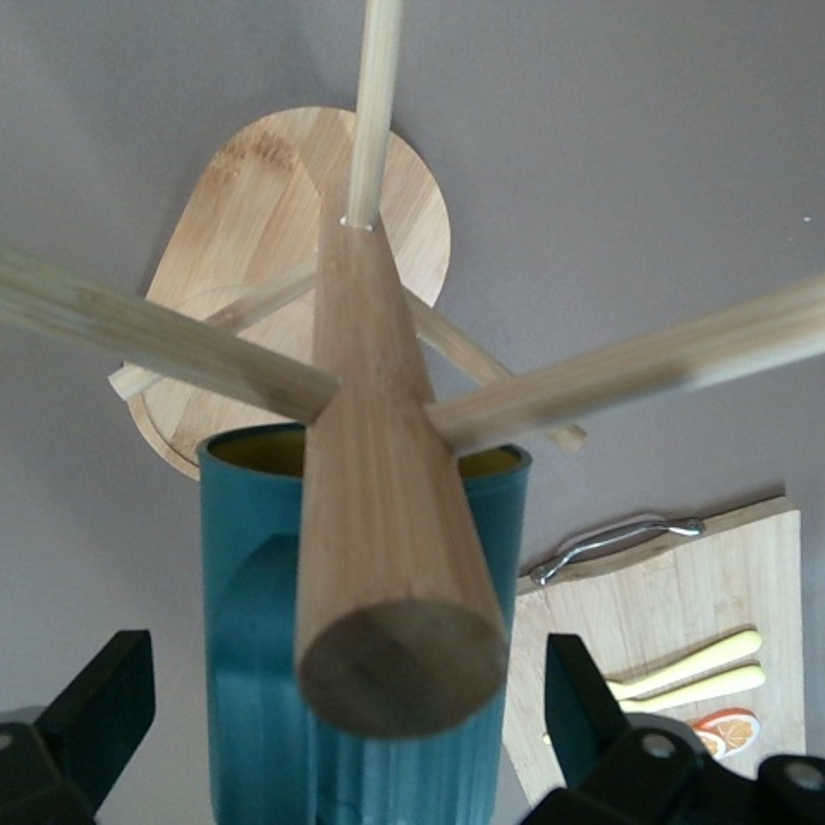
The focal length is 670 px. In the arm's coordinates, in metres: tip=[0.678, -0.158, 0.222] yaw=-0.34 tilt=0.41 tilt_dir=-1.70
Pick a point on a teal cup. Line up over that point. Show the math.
Teal cup: pixel (284, 765)
Spot straight below the gripper: (331, 340)
Error right in the image ≈ -0.012 m
Error up in the image ≈ 0.022 m (as if seen from straight overhead; perspective puts the point's pixel below the landing spot)
Image right, in the arm's axes = (cos(yaw), sin(yaw)) = (cos(-0.34), sin(-0.34)) = (0.943, -0.333)
Image up, in the arm's axes = (-sin(yaw), cos(yaw)) = (0.333, 0.943)
Move = error right * image right + error up * image up = -0.012 * (0.943, -0.333) + 0.022 * (0.333, 0.943) = (-0.004, 0.025) m
Target = tip + move = (0.678, -0.158) + (-0.004, 0.025) = (0.674, -0.133) m
Length of the move = sqrt((-0.004)^2 + 0.025^2) = 0.025 m
Lined up already (within 0.02 m)? 0.025 >= 0.02, so no
